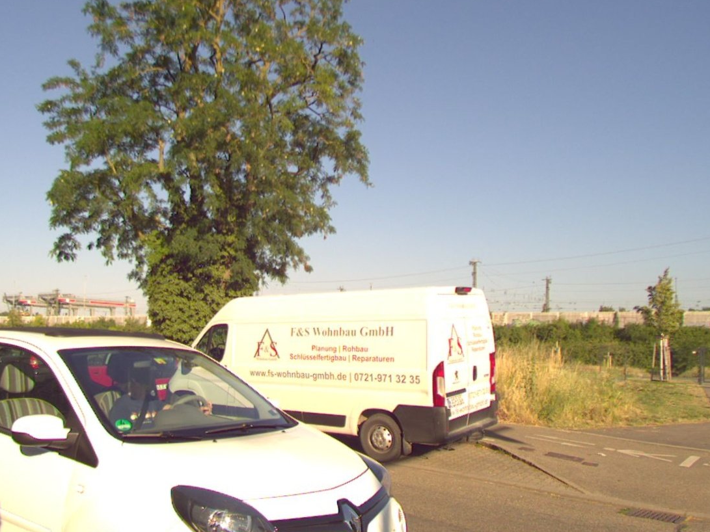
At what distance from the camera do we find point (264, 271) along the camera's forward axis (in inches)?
896

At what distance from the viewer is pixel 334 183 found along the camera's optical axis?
26463mm

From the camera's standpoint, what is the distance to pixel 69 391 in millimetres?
4492

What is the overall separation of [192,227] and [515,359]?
37.0ft

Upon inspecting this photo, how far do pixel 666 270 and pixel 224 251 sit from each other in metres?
24.8

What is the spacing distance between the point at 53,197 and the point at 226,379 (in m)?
17.2

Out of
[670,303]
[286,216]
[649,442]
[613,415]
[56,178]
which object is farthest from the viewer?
[670,303]

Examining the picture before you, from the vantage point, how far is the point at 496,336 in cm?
1053

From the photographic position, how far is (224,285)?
2174cm

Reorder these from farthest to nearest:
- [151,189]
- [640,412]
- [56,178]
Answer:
[151,189] > [56,178] > [640,412]

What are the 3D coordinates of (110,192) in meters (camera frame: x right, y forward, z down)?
(-8.88, 22.79, -2.66)

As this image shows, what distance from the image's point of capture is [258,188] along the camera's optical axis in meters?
20.9

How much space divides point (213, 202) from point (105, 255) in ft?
18.7

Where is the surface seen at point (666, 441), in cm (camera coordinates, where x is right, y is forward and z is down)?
(519, 1172, 291)

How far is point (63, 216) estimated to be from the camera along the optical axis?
2076 centimetres

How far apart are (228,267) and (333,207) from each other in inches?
217

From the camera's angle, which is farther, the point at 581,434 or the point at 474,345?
the point at 581,434

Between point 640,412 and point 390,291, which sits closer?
point 390,291

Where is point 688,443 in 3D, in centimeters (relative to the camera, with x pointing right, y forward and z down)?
(547, 1157, 290)

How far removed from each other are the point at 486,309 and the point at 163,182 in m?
13.1

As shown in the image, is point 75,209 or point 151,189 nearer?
point 75,209

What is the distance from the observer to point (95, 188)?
20.8m

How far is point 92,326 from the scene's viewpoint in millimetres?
4207
